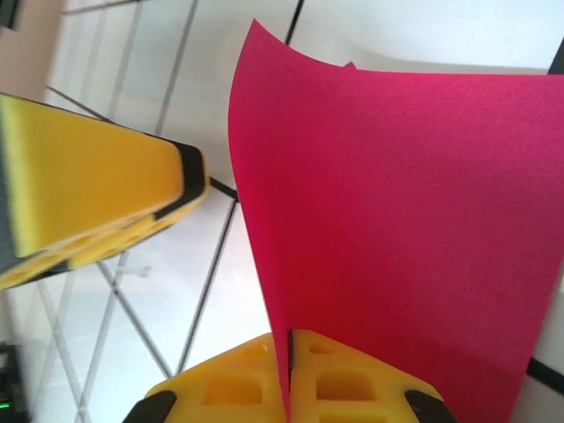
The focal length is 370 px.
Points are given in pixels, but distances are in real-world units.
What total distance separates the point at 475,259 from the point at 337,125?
0.185 ft

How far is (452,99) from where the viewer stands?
9.4cm

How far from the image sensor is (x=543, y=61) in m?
0.085

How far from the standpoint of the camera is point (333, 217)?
112 mm

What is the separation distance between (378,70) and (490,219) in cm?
6.0

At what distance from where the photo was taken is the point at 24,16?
0.505 m

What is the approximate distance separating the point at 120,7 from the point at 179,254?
25.9 centimetres

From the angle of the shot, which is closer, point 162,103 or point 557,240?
point 557,240

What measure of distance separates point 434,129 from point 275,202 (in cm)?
5.5

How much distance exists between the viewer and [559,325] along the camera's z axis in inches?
2.99

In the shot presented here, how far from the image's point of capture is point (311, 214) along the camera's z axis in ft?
0.385

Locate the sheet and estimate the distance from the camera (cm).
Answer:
(402, 197), 9.9 cm

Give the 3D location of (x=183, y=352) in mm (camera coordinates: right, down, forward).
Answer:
(-49, 70, 178)

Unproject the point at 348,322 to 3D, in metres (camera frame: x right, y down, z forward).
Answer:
(0.019, 0.032, 0.105)

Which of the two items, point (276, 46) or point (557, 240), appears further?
point (276, 46)

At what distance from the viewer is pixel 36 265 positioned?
0.091 metres

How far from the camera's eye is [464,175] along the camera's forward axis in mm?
90

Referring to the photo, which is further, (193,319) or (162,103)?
(162,103)
